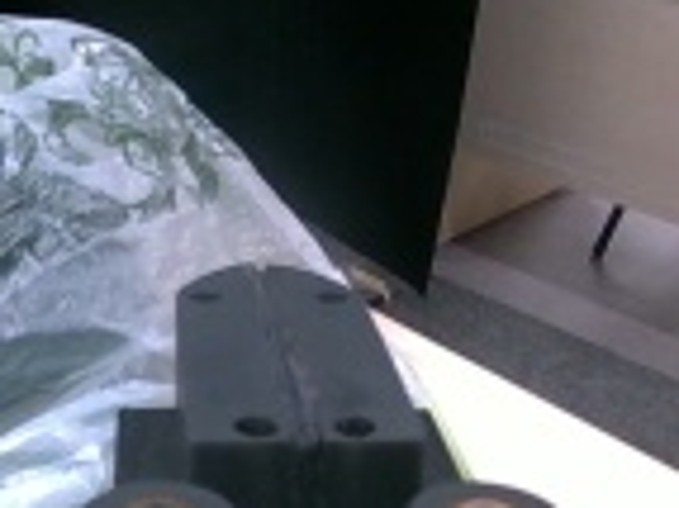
- I want to know how far the spot at (443, 54) is from the camera. Tell me briefly.
- 1.51 m.
- Give me the range from the camera to the spot at (595, 163). Tell me briefly.
- Somewhere near 1.77 m.
- Compute the depth of the spot at (420, 135) in camera coordinates. Answer in a sentence.
- It's roughly 1.59 m from the lens.
- hey which is further back, the spot at (486, 320) or the spot at (515, 462)
Tell me briefly.
- The spot at (486, 320), by depth.
- Between the spot at (420, 135) and the spot at (443, 54), how far is it? Tell me briefly.
- Just about 0.13 m.
- please estimate depth for the spot at (610, 187)
Answer in a sentence.
- That's 1.77 m.
- How much distance lies between the spot at (515, 462) and the spot at (610, 187), point to point? Answer in a sentence.
- I'd say 1.30 m.
